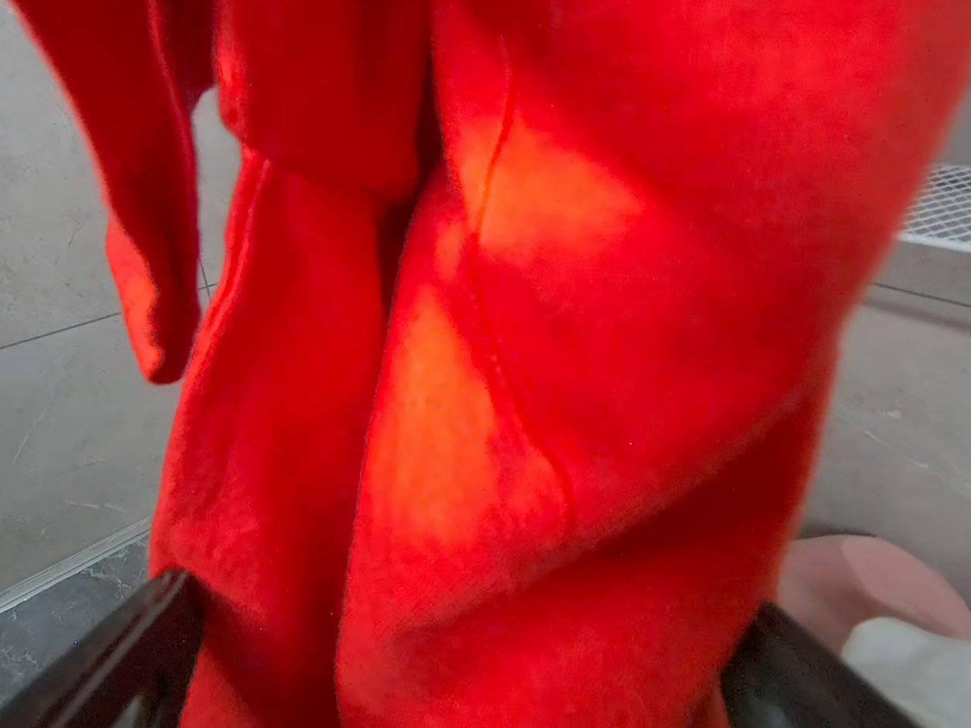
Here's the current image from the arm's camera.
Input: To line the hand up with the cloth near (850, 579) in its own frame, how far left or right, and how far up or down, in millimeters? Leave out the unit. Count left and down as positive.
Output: -258, 214
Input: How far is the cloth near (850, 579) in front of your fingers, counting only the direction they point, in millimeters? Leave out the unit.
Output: 157
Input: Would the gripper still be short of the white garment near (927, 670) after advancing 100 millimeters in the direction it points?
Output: No.
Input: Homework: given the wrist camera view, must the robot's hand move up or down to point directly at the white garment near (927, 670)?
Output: down
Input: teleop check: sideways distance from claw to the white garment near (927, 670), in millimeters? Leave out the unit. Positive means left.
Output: -218
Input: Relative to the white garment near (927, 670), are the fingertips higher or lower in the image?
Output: Higher.
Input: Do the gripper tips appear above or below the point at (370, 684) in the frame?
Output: Above.
